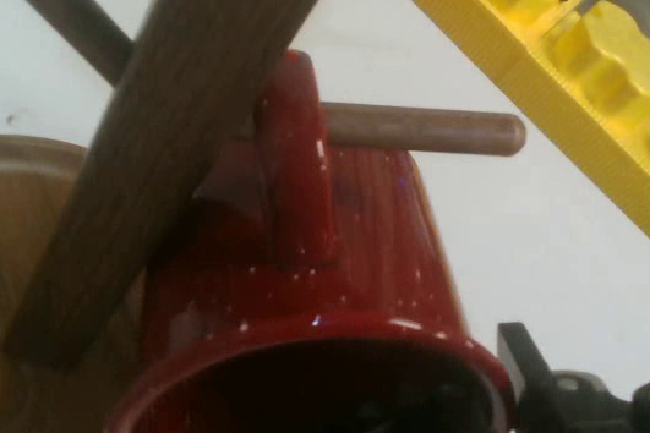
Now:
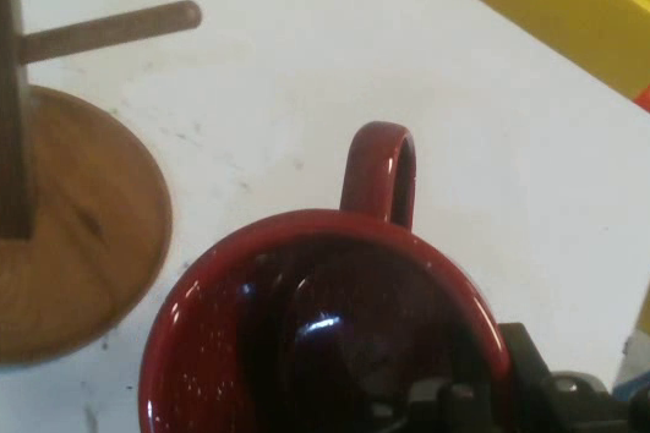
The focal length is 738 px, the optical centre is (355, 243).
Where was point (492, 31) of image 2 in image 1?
[599, 212]
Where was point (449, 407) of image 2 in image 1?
on the gripper
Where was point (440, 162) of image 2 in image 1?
[552, 353]
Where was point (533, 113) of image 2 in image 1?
[642, 314]
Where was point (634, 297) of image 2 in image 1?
out of view
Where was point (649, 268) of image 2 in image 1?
out of view
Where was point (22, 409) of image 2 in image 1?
out of view
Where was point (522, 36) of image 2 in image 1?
[626, 224]
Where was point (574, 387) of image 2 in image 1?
on the gripper
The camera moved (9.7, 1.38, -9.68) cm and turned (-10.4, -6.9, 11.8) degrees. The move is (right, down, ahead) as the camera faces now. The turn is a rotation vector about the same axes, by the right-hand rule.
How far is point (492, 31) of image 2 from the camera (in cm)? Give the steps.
In image 1: (599, 212)
Lens distortion: small
Corrected for the turn = (599, 212) rotated by (10.4, 6.9, -11.8) degrees = (684, 7)
Shift in x = 684 - 492 = 192 px
Pixels from centre = 684 - 355 = 329 px
Depth = (focal length · move right - pixels from centre · move ahead) / shift = (738 · 9.7 - 329 · (-9.68)) / 192 = (7158.6 - (-3184.72)) / 192 = 10343.32 / 192 = 53.9 cm
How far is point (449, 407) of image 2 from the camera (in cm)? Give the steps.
In image 1: it moves with the camera, so can't triangulate
Depth ≈ 13.0 cm
